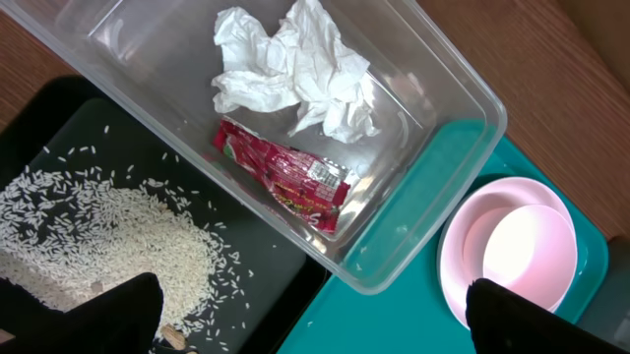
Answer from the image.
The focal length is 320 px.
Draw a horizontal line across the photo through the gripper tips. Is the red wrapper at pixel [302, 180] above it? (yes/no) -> Yes.
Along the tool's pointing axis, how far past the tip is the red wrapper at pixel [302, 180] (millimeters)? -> 202 mm.
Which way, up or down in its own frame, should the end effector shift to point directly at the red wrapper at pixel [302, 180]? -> Down.
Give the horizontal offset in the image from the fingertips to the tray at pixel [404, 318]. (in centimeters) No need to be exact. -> Right by 10 cm.
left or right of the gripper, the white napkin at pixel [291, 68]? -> Left.
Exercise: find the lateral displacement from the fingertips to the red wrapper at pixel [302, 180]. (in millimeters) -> Left by 13 mm.
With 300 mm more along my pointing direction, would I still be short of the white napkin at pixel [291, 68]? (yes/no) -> No.
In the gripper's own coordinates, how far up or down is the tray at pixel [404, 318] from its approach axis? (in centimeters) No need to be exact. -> Down by 23 cm.
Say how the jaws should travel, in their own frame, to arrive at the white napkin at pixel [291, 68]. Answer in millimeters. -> Left by 20 mm, up by 38 mm and forward by 205 mm.
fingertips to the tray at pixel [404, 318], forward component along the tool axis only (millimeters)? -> 181 mm.
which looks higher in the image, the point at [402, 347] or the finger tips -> The finger tips.
